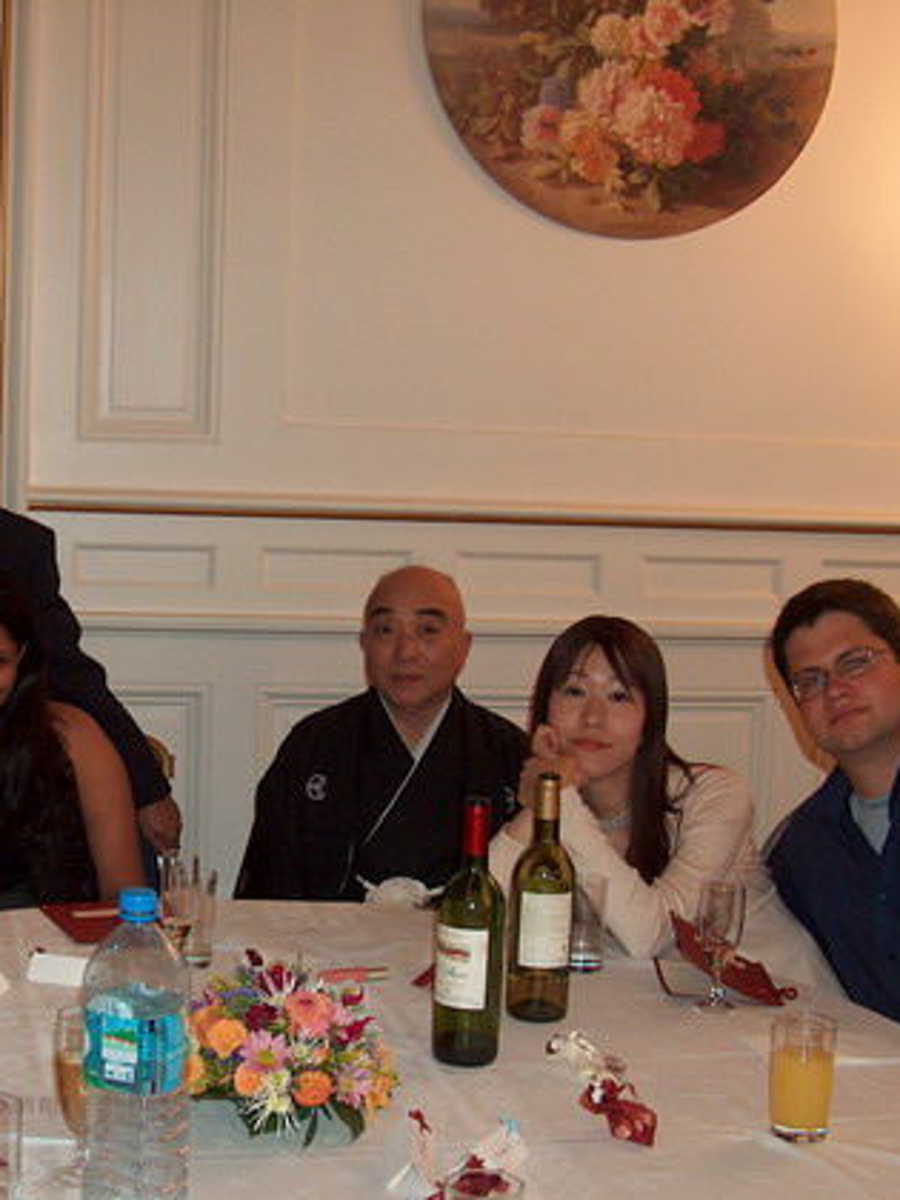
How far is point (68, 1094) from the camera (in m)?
1.69
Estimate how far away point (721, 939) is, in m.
2.28
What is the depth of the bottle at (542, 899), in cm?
225.5
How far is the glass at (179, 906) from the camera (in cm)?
239.2
